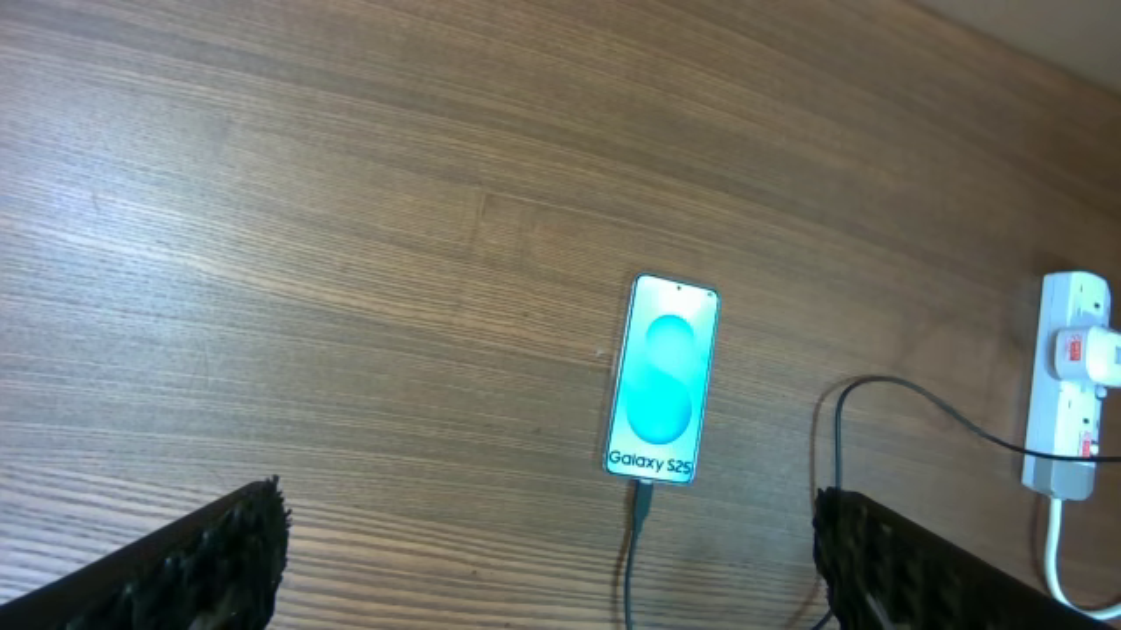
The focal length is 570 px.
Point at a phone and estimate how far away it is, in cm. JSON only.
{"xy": [662, 366], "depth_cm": 41.5}
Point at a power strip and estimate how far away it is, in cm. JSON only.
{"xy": [1064, 410], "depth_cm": 50.4}
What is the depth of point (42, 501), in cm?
31.4
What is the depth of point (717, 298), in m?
0.430
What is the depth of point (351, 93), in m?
0.376
